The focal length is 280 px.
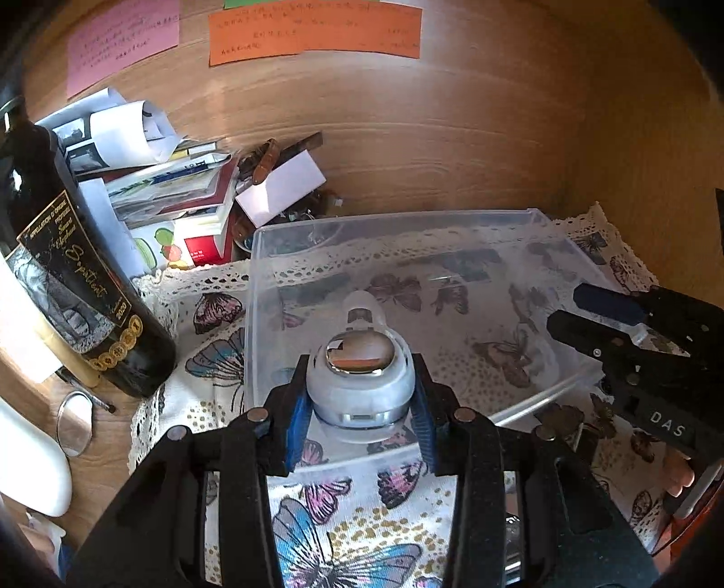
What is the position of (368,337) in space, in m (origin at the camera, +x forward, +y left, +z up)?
(0.100, -0.002, -0.016)

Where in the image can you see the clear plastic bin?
(457,220)

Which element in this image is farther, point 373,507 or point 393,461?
point 393,461

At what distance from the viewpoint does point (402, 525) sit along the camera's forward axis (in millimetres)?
115

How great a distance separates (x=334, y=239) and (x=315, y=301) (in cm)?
5.5

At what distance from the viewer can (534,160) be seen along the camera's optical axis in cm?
32.5

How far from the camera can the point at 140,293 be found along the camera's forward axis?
16.1cm

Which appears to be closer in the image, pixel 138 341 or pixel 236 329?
pixel 138 341

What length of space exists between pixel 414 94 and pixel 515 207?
0.817ft

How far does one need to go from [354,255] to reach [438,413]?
0.20 metres

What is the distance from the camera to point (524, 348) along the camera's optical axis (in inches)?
7.93

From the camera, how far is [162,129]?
0.17 metres

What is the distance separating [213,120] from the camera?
203mm

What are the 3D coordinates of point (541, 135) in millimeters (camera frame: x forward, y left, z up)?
(295, -262, 230)

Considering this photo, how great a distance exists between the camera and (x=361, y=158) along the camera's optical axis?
0.28 meters

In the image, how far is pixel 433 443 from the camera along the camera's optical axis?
0.229 feet

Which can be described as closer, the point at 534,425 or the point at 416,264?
the point at 534,425

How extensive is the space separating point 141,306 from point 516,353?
0.956 feet
